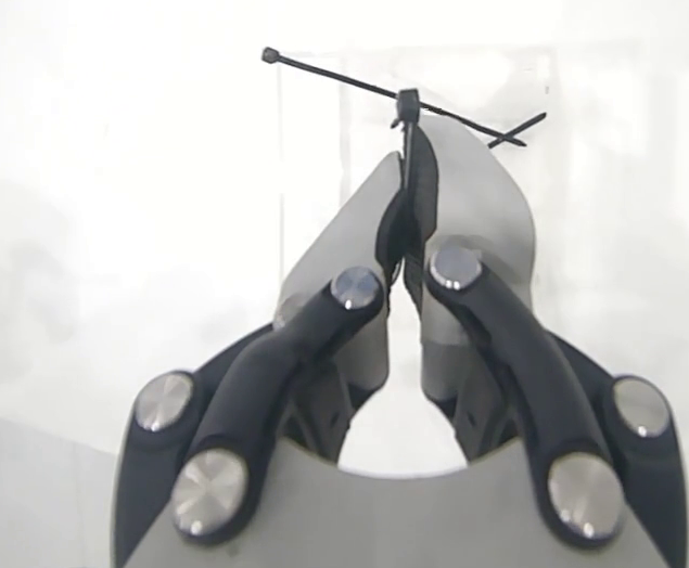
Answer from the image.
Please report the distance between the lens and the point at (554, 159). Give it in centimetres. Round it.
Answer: ~16 cm.
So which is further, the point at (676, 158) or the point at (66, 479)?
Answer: The point at (66, 479).
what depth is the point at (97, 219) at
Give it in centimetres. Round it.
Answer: ~28 cm.
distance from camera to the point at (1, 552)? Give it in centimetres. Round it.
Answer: ~192 cm.
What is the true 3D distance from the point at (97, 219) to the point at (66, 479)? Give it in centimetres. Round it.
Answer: ~160 cm.
